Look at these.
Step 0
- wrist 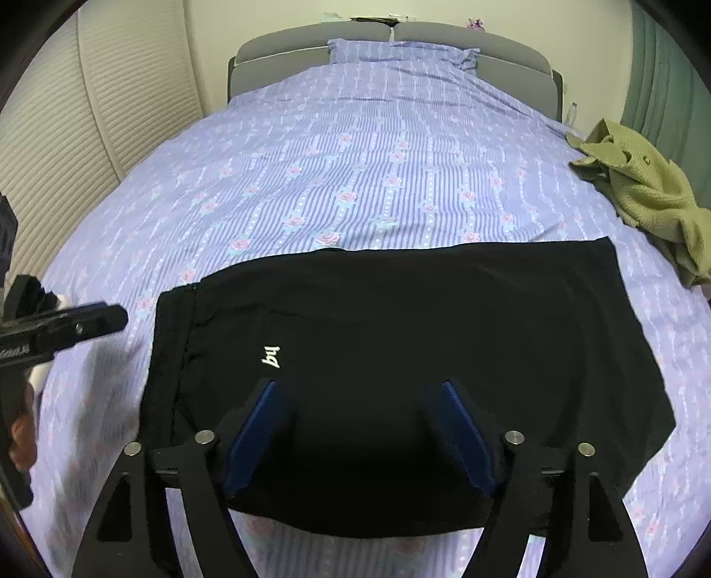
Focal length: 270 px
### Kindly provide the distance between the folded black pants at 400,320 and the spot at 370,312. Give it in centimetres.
2.3 cm

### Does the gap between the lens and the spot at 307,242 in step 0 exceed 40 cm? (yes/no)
no

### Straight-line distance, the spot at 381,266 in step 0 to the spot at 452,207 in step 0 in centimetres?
16.0 cm

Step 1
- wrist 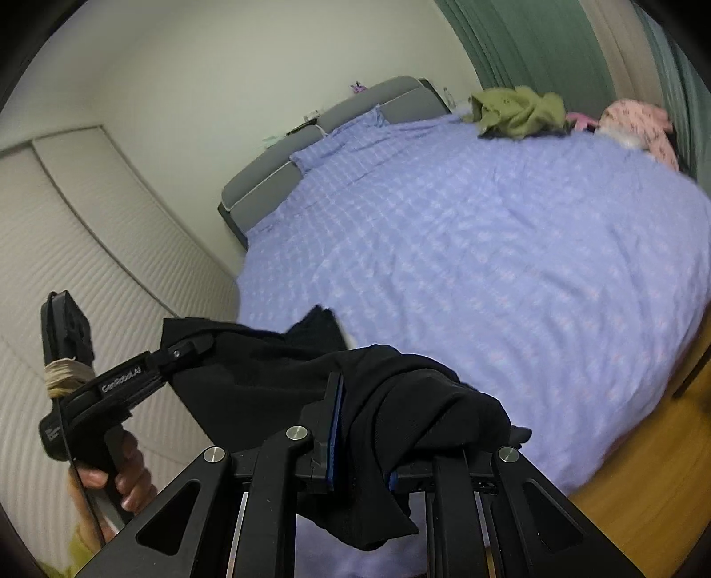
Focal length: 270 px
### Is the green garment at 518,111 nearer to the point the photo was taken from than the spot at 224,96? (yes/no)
yes

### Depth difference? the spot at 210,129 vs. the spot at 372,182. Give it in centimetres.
36.1 cm

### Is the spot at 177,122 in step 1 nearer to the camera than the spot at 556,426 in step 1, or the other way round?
the spot at 556,426 in step 1

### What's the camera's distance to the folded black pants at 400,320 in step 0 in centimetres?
20.1 cm

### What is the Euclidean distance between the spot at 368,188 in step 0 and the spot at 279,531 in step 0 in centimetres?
37.3 cm

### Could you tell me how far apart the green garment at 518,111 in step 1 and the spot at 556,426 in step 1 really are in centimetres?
123.7 cm

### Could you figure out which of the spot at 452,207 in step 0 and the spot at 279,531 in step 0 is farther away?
the spot at 452,207 in step 0

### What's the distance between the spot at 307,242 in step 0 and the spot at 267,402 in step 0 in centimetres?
20.9 cm

